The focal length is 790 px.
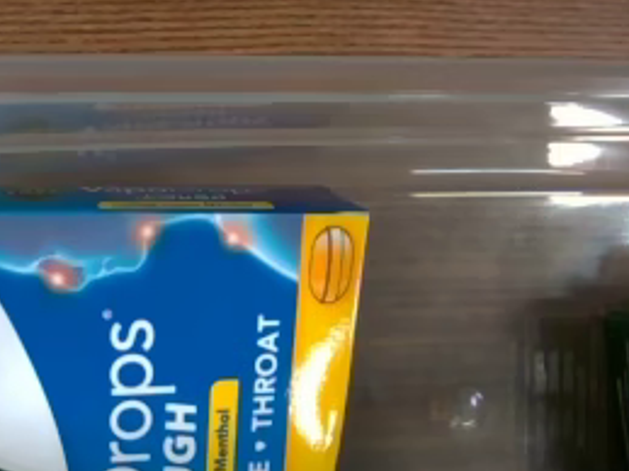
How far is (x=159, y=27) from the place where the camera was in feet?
0.624

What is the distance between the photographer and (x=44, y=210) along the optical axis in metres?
0.131

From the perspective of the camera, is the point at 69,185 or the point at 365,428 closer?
the point at 69,185

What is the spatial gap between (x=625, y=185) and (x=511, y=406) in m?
0.067

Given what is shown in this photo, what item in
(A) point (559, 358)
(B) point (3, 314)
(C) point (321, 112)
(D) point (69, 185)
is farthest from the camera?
(A) point (559, 358)

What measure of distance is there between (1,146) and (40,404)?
71mm

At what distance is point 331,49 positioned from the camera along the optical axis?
205 mm

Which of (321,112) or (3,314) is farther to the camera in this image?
(321,112)

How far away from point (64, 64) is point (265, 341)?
3.39 inches

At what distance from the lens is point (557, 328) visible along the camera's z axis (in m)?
0.225

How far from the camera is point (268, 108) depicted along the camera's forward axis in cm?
19.9

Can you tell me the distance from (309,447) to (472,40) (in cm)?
11.8

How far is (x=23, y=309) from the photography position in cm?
13.0

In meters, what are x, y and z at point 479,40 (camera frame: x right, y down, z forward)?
(0.040, -0.049, 0.218)

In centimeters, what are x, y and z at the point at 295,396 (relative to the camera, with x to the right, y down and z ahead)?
(-0.4, 3.1, 15.0)

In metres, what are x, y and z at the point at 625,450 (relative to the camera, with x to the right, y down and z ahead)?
(0.081, 0.057, 0.223)

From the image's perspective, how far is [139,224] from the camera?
134 mm

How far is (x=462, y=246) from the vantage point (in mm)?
216

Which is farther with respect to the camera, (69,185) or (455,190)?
(455,190)

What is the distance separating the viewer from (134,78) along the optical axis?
188 millimetres

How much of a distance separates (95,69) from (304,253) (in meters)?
0.077

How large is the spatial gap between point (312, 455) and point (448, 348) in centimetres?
7.0

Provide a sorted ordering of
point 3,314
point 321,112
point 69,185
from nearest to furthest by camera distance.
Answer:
point 3,314 < point 69,185 < point 321,112
